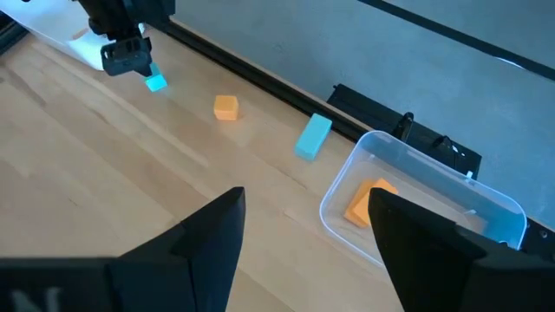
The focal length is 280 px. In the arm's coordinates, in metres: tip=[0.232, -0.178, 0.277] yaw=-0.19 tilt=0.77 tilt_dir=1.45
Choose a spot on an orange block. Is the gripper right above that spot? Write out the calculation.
Orange block: pixel (360, 204)
Spot straight below the gripper: (298, 255)
Offset right in the picture ≈ 0.083 m
Offset up in the picture ≈ 0.061 m
Picture right, in the arm's axes = (cos(yaw), sin(yaw)) = (cos(-0.19), sin(-0.19)) = (0.982, -0.189)
Picture up, in the arm's axes = (-sin(yaw), cos(yaw)) = (0.189, 0.982)
Move = offset right × picture right + offset up × picture up = 0.083 × (0.982, -0.189) + 0.061 × (0.189, 0.982) = (0.093, 0.044) m
Target = tip + move = (0.232, -0.178) + (0.093, 0.044) = (0.325, -0.134) m
Length of the move = √(0.093² + 0.044²) = 0.103 m
Lined up (within 0.02 m)? 0.103 ≥ 0.02, so no
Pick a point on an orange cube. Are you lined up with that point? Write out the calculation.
Orange cube: pixel (226, 107)
Spot straight below the gripper: (298, 255)
Offset right in the picture ≈ -0.106 m
Offset up in the picture ≈ 0.216 m
Picture right, in the arm's axes = (cos(yaw), sin(yaw)) = (cos(-0.19), sin(-0.19)) = (0.982, -0.189)
Picture up, in the arm's axes = (-sin(yaw), cos(yaw)) = (0.189, 0.982)
Move = offset right × picture right + offset up × picture up = -0.106 × (0.982, -0.189) + 0.216 × (0.189, 0.982) = (-0.063, 0.232) m
Target = tip + move = (0.232, -0.178) + (-0.063, 0.232) = (0.169, 0.054) m
Length of the move = √((-0.063)² + 0.232²) = 0.240 m
Lined up (within 0.02 m)? 0.240 ≥ 0.02, so no
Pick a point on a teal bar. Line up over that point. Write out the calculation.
Teal bar: pixel (312, 136)
Spot straight below the gripper: (298, 255)
Offset right in the picture ≈ 0.025 m
Offset up in the picture ≈ 0.163 m
Picture right, in the arm's axes = (cos(yaw), sin(yaw)) = (cos(-0.19), sin(-0.19)) = (0.982, -0.189)
Picture up, in the arm's axes = (-sin(yaw), cos(yaw)) = (0.189, 0.982)
Move = offset right × picture right + offset up × picture up = 0.025 × (0.982, -0.189) + 0.163 × (0.189, 0.982) = (0.055, 0.155) m
Target = tip + move = (0.232, -0.178) + (0.055, 0.155) = (0.287, -0.023) m
Length of the move = √(0.055² + 0.155²) = 0.164 m
Lined up before moving (within 0.02 m)? 0.164 ≥ 0.02, so no
